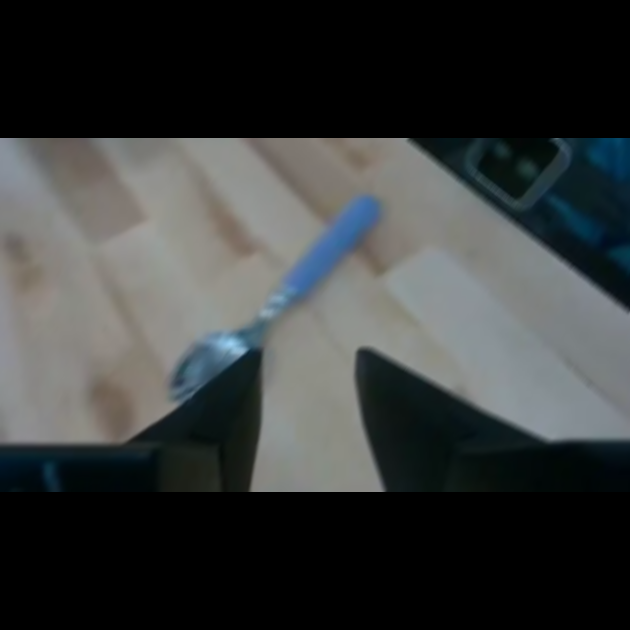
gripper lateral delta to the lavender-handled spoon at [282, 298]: 0.8 centimetres to the left
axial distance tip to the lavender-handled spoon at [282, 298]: 9.9 centimetres
